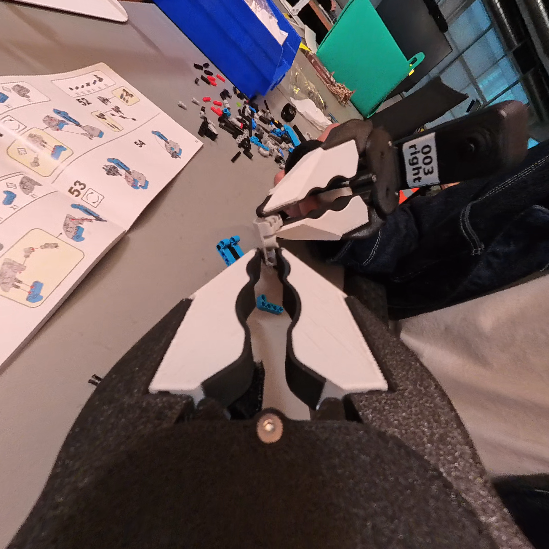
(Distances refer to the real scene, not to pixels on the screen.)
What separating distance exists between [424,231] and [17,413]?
46.6cm

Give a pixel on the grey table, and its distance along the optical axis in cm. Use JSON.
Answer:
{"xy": [160, 284], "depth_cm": 20.1}

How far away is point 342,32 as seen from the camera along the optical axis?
41.83 inches

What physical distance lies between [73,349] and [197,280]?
0.102m

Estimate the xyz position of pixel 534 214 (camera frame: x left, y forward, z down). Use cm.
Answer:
(-28.8, 26.7, -6.7)

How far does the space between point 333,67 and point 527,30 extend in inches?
230.10

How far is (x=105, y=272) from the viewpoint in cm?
17.8

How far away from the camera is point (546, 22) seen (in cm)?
357.2

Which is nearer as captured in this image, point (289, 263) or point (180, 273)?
point (289, 263)

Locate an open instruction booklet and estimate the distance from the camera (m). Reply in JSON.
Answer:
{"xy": [80, 173], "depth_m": 0.184}

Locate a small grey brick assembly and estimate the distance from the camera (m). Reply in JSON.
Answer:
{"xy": [266, 232], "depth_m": 0.129}

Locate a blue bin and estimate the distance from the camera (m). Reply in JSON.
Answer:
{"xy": [234, 35], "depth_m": 0.390}

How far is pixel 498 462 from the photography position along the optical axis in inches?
9.80

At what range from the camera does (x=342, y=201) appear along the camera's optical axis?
0.608ft

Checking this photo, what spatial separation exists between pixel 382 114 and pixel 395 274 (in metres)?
1.138

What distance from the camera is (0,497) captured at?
0.111 meters

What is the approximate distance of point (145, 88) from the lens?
0.290 meters

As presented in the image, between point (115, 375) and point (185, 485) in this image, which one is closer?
point (185, 485)

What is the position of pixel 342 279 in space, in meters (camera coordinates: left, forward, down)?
(-0.113, 0.399, 0.008)

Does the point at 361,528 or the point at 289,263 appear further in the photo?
the point at 289,263

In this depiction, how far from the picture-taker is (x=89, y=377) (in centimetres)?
14.8
